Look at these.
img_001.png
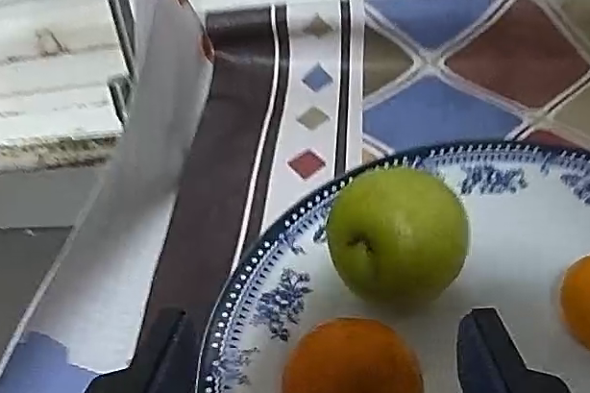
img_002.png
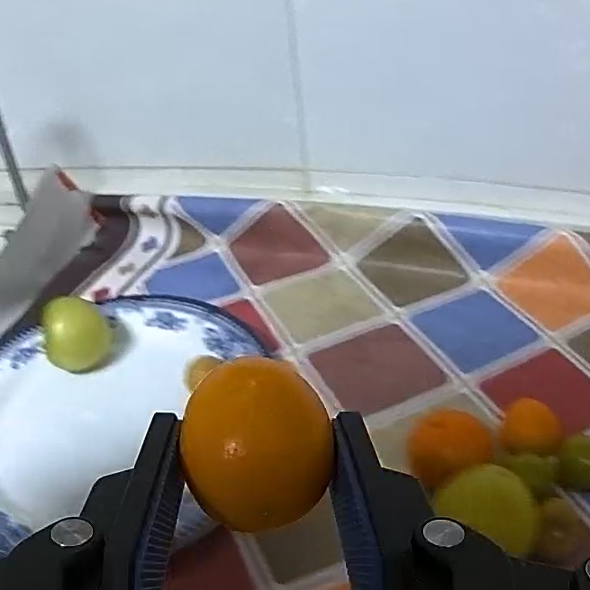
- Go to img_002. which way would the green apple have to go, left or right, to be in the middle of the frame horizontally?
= right
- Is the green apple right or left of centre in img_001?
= right
